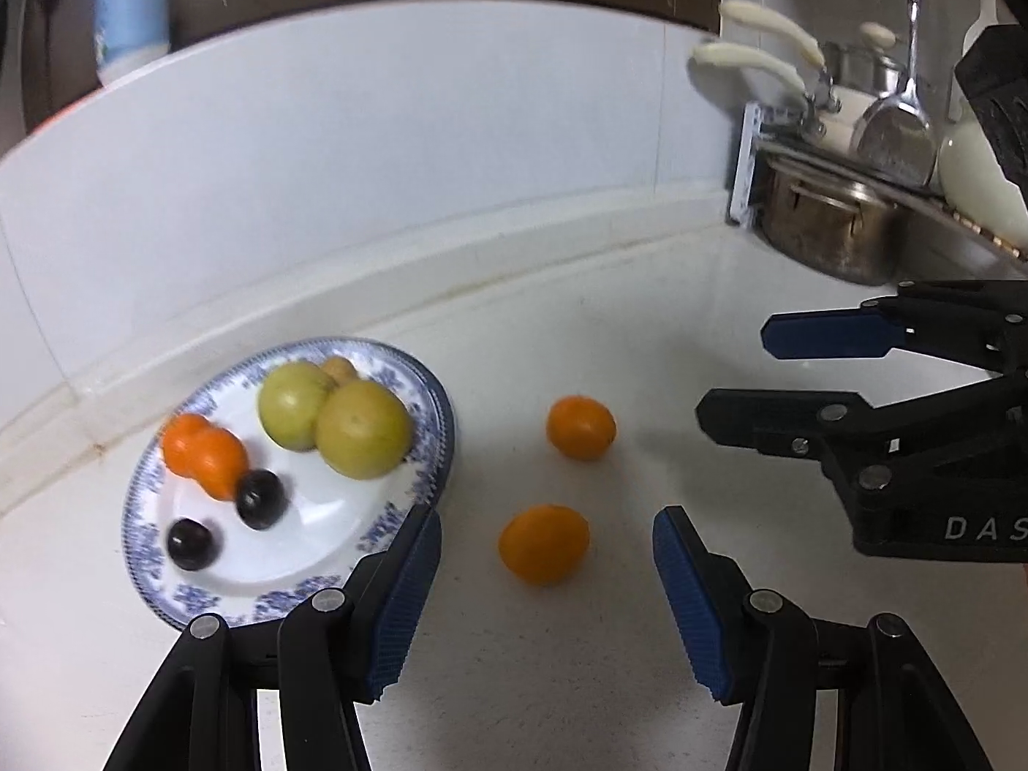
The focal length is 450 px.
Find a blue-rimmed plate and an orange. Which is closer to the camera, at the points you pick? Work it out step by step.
Blue-rimmed plate: at (338, 518), depth ≈ 19.8 cm
Orange: at (545, 541), depth ≈ 16.8 cm
Depths: 16.8 < 19.8
Closer: orange
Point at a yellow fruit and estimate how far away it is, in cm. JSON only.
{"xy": [363, 426], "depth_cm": 19.5}
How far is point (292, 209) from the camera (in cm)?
25.8
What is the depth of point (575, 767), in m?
0.120
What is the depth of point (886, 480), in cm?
6.6
